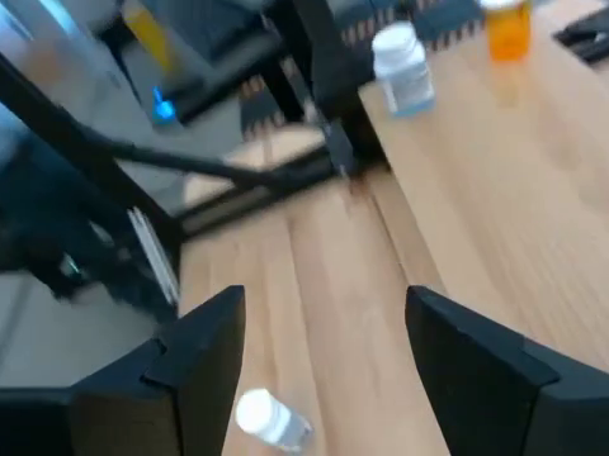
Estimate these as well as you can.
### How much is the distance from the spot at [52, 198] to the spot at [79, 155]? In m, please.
Approximately 0.764 m

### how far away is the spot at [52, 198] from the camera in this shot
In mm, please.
Approximately 1165 mm

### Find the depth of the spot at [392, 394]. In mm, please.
Approximately 427 mm

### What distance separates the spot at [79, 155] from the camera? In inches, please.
Approximately 21.0 in

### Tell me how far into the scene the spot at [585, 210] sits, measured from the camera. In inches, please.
Approximately 12.0 in

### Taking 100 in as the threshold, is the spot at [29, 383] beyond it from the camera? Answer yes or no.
No

